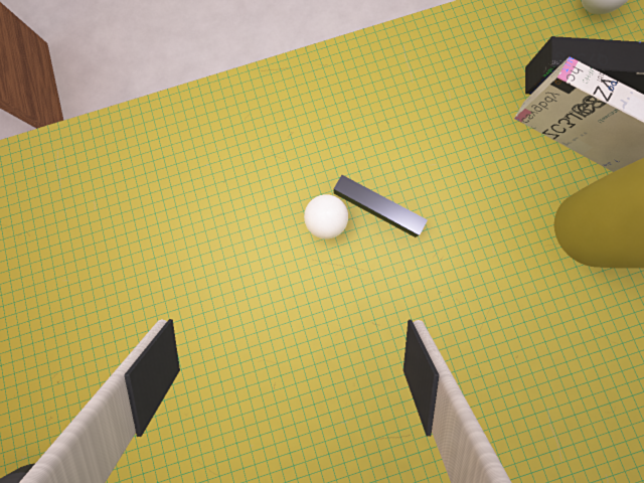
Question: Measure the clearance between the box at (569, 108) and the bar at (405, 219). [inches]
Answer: 6.0 inches

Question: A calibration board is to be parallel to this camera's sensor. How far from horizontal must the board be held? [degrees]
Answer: 9 degrees

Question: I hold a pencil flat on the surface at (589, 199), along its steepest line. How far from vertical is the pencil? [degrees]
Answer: 4 degrees

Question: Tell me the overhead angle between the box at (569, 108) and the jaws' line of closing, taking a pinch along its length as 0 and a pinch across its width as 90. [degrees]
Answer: 32 degrees

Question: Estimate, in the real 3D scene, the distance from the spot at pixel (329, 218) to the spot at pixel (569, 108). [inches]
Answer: 9.5 inches

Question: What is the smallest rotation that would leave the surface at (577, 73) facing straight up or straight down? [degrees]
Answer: 0 degrees

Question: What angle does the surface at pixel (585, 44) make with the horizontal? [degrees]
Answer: 0 degrees

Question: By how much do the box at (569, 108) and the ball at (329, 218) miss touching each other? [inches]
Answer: 8.1 inches

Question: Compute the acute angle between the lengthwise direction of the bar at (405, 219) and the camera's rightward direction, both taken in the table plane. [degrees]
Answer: 30 degrees

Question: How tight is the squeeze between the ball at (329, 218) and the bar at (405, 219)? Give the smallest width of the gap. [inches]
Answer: 0.3 inches

